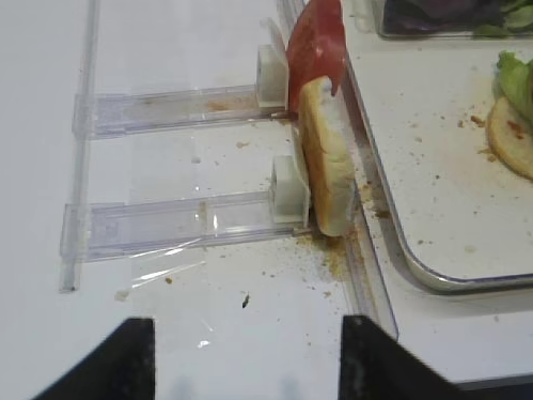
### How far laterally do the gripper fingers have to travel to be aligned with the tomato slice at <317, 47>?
Around 0.049 m right.

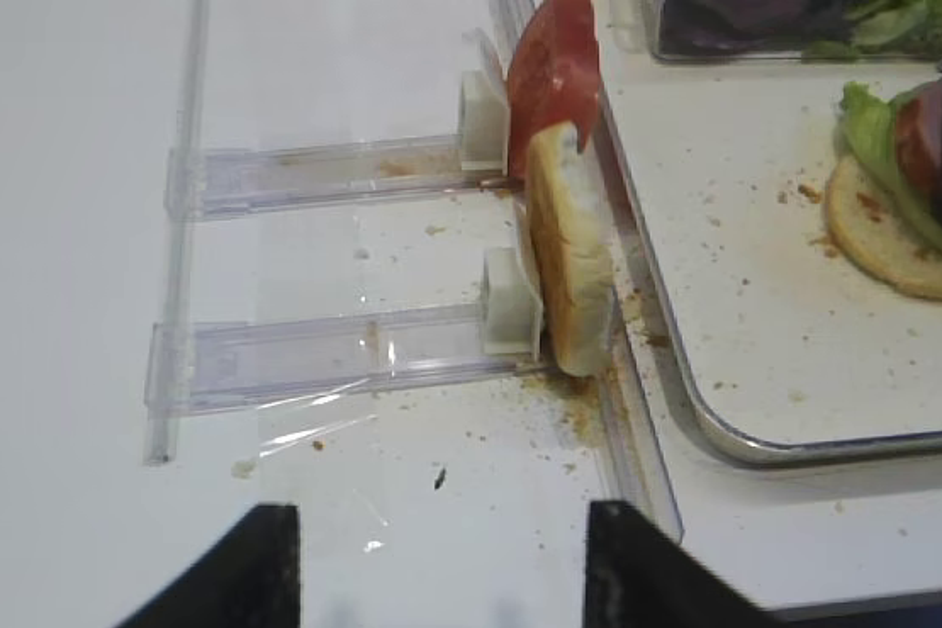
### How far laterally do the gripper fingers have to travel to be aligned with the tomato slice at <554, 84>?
Around 0.049 m right.

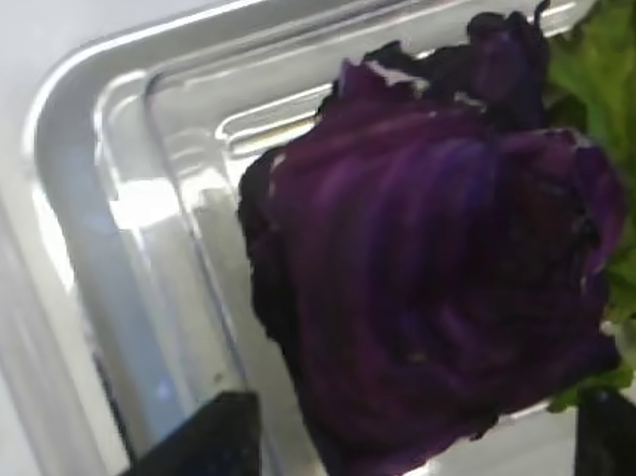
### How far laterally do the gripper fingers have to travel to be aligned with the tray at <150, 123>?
Around 0.079 m left.

